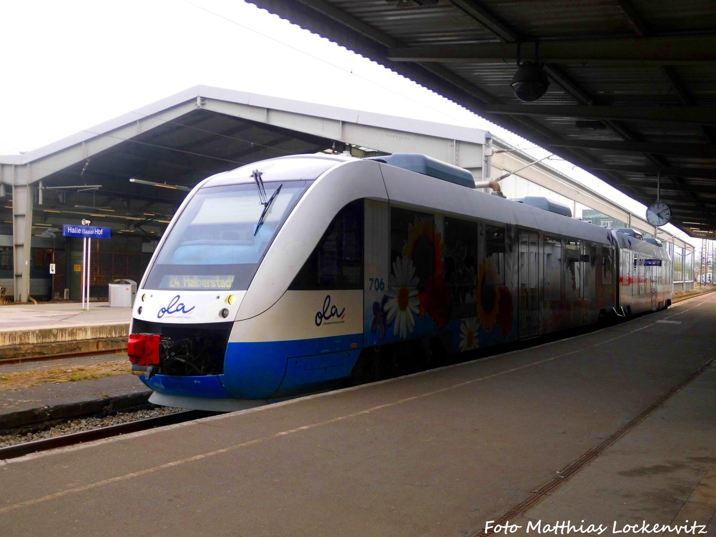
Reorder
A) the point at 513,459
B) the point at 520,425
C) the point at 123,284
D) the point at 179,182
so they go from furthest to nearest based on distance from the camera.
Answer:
the point at 179,182, the point at 123,284, the point at 520,425, the point at 513,459

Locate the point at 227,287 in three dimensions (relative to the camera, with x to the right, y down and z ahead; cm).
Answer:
(-147, 22, 762)

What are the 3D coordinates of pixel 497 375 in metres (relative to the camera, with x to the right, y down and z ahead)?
(1.99, 1.52, 9.68)

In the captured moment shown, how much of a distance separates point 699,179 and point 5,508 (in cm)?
2305

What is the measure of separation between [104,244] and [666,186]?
1004 inches

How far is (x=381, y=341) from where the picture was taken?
9.07 metres

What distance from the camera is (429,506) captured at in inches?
173

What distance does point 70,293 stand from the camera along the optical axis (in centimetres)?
3259

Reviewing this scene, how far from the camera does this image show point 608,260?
2114 centimetres

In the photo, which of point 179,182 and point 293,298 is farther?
point 179,182

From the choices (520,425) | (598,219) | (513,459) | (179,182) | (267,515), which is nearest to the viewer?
(267,515)

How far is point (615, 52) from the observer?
9695mm

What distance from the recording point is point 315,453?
5535 millimetres

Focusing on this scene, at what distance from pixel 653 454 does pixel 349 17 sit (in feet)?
23.8

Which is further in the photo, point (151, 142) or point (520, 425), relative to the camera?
point (151, 142)

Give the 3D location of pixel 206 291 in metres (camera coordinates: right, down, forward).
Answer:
(-1.74, 0.26, 7.74)

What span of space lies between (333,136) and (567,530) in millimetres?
20324

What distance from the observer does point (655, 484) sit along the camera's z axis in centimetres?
486

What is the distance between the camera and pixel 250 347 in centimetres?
732

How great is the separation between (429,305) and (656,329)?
11.9 meters

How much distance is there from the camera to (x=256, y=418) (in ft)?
21.7

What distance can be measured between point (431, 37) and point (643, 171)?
11.7 m

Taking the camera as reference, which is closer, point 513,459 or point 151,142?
point 513,459
